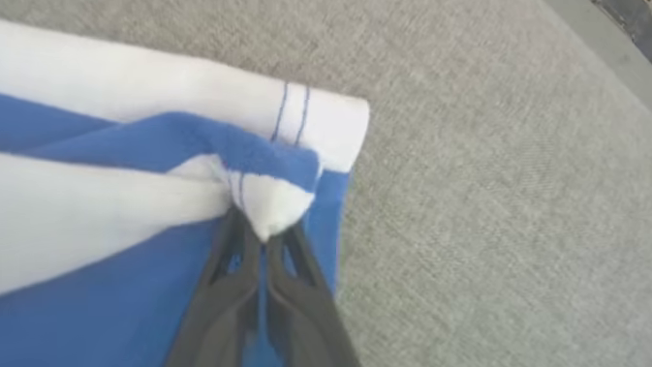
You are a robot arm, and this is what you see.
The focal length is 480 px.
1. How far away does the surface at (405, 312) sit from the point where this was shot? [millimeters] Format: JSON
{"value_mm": 134}
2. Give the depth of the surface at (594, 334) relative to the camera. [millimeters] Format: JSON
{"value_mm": 152}
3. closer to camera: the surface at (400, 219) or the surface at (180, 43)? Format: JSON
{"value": "surface at (180, 43)"}
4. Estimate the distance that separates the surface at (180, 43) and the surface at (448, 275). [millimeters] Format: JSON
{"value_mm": 94}
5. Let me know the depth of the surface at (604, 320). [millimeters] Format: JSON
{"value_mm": 152}
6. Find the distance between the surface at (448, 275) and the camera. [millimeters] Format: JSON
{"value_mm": 139}
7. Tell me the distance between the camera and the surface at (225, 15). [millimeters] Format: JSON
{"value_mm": 115}
